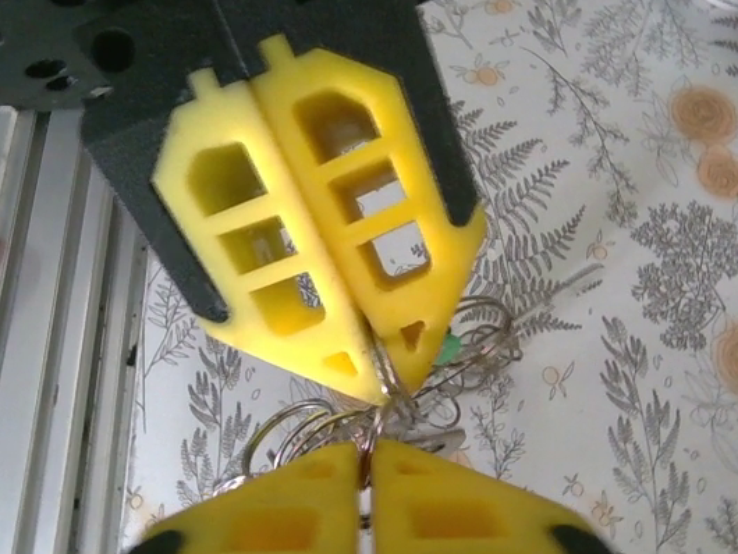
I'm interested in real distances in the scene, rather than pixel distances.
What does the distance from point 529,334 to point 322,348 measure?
0.670 feet

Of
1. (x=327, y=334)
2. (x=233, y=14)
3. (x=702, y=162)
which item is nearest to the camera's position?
(x=233, y=14)

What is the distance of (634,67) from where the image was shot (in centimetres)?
33.2

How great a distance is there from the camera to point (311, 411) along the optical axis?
0.856ft

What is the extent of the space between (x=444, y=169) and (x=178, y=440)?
0.222 m

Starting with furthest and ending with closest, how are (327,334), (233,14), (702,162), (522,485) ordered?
(702,162), (522,485), (327,334), (233,14)

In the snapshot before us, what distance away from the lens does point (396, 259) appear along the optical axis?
288 mm

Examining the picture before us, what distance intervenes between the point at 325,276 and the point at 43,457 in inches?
9.39

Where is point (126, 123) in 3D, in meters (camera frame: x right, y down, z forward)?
(-0.035, -0.022, 0.077)

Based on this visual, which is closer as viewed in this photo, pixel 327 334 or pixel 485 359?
pixel 327 334

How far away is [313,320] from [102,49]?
53 millimetres

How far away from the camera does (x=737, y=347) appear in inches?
10.88

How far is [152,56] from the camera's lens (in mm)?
76

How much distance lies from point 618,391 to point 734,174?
0.148 meters

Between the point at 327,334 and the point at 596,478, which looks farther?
the point at 596,478

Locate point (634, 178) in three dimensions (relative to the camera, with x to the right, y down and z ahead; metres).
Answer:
(0.150, -0.055, 0.307)

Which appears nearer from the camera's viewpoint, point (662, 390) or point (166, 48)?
point (166, 48)

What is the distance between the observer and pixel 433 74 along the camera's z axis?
76 mm

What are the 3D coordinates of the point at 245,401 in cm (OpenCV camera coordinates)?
(-6.0, 6.0, 26.3)

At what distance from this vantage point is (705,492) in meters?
0.254

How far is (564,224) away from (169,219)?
10.02 inches

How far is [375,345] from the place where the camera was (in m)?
0.094

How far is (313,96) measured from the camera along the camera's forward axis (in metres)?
0.077
